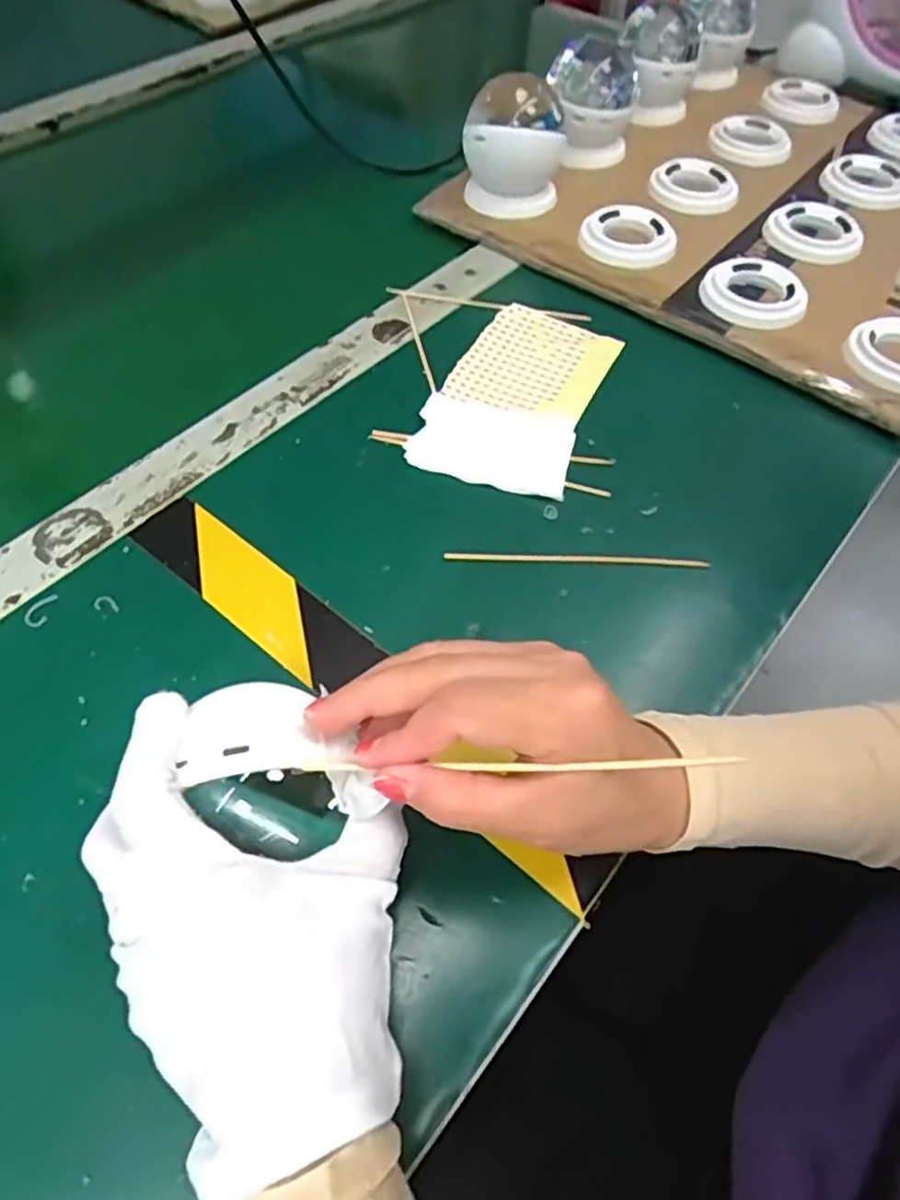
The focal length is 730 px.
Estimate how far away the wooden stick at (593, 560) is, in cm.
39.1
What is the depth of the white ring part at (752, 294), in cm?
50.9
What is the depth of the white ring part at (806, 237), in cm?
55.9
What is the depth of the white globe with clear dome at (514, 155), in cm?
56.7
